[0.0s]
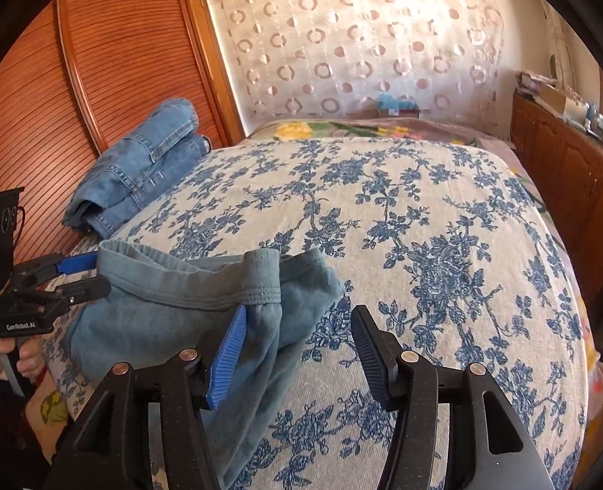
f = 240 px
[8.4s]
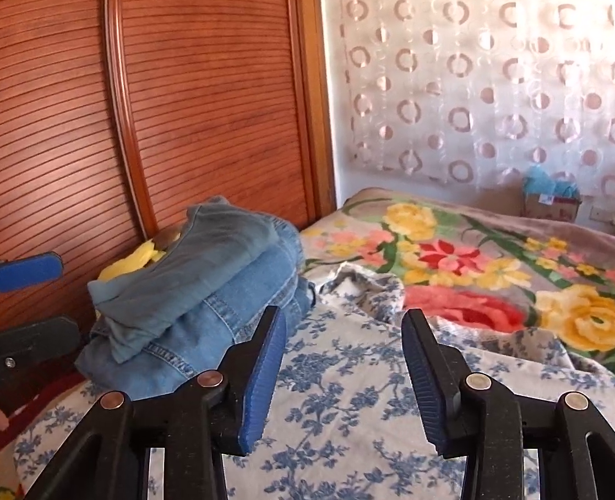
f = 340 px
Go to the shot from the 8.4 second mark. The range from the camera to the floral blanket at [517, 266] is 909 mm.
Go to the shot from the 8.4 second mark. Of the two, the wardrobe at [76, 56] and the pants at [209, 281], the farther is the wardrobe.
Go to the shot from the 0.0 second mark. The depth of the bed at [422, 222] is 192 mm.
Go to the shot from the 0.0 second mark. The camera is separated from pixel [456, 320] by 124 mm.
